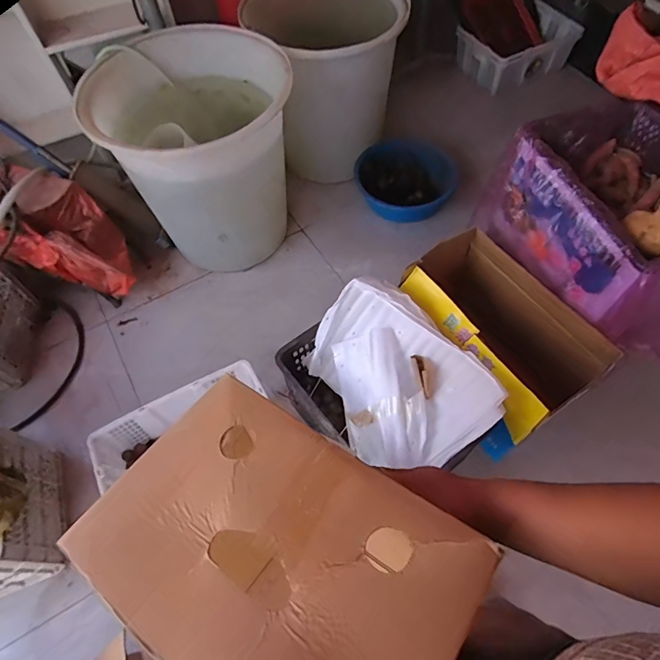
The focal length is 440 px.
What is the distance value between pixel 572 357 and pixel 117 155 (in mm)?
1506

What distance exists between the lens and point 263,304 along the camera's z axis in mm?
1756

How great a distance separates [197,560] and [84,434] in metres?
1.438

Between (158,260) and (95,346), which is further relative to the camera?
(158,260)

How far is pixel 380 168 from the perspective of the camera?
218.9 cm

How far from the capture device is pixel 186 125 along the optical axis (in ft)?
6.297

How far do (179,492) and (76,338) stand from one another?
1535 mm

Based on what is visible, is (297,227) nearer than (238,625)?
No

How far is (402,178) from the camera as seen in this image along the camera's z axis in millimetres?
2242

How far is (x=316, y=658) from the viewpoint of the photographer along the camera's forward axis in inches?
12.57

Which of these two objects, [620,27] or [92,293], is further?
[620,27]

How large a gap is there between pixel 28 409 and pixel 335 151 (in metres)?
1.605

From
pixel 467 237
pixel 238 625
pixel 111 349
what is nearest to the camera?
pixel 238 625

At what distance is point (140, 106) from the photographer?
1567mm

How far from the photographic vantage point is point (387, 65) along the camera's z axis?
1958 millimetres

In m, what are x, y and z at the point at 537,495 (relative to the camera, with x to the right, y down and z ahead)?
(0.189, 0.151, 0.401)

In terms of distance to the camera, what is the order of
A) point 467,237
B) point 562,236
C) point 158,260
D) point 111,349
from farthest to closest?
point 158,260, point 111,349, point 467,237, point 562,236

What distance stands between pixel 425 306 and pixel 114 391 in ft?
3.723

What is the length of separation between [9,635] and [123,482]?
4.053ft

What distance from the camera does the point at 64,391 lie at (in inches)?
63.72

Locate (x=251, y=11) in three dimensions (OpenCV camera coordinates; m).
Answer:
(-0.300, -1.217, 1.681)

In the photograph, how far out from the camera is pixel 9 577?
1109 mm

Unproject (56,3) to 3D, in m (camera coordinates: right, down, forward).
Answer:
(-0.971, -1.158, 1.561)
